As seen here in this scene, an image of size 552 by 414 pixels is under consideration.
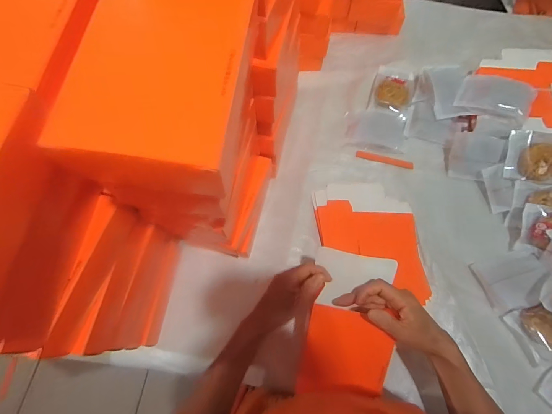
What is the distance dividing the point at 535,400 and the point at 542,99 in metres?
0.575

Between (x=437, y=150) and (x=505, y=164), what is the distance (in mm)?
123

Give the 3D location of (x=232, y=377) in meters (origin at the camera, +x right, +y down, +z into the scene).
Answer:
(-0.055, 0.220, 0.386)

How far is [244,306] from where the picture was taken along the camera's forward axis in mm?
526

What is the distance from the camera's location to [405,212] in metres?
0.568

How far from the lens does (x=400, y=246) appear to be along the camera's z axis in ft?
1.774

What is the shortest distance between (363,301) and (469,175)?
39.2 centimetres

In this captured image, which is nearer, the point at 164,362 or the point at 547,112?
the point at 164,362

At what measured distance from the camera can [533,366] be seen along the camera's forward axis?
0.463 metres

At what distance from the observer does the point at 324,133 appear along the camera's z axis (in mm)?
658

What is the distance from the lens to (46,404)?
1117mm

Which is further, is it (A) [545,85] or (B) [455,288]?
(A) [545,85]

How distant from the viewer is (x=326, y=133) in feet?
2.153

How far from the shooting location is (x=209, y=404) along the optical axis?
365mm

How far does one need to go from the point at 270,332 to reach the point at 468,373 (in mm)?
252

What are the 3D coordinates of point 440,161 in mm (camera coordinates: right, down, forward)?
(343, -94, 618)

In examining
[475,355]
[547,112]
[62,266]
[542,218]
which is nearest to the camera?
[62,266]

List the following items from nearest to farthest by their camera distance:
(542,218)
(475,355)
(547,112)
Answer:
(475,355) < (542,218) < (547,112)

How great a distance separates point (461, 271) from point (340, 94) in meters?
0.451

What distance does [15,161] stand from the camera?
205mm

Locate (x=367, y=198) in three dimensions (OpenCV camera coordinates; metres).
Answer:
(0.180, -0.017, 0.587)

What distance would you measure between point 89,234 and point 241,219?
0.216 metres

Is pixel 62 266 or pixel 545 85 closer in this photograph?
pixel 62 266
